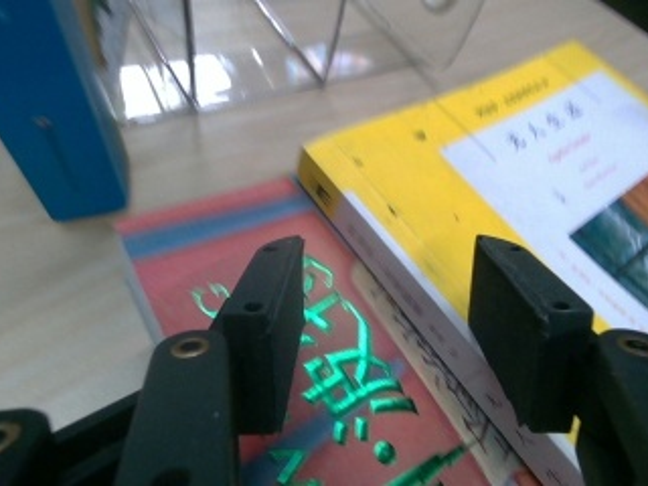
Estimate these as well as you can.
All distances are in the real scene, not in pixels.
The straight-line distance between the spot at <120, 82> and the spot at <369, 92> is 142 mm.
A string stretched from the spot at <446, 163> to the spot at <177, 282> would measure 90 mm.
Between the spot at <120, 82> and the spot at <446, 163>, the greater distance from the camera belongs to the spot at <120, 82>.
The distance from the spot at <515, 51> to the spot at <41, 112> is 341 mm.
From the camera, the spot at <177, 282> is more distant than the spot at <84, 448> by 52 mm.
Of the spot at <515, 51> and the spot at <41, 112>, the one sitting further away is the spot at <515, 51>.
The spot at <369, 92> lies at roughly 276 mm from the camera.
